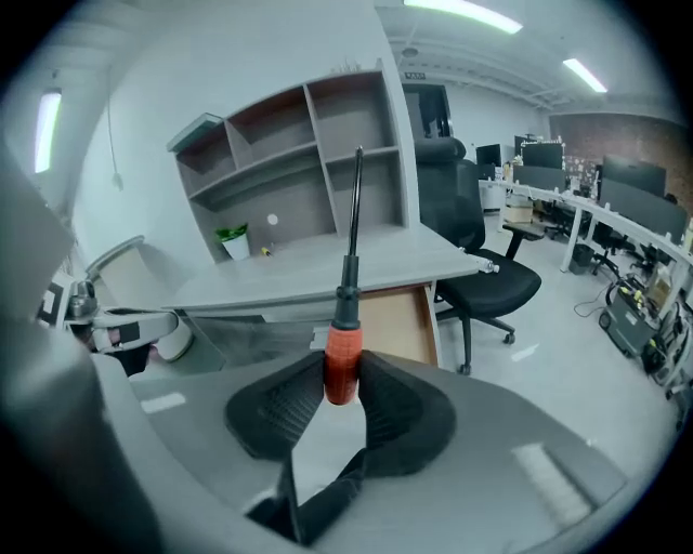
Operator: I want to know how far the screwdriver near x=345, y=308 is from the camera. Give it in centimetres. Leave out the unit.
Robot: 10.1
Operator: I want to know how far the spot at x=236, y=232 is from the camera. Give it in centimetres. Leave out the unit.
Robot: 60.3
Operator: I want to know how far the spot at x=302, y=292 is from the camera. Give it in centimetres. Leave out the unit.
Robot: 35.5
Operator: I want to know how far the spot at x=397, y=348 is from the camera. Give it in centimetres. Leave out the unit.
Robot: 39.1
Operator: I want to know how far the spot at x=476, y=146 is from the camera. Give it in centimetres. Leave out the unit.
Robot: 213.2
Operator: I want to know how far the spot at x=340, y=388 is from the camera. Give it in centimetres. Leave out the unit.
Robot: 10.1
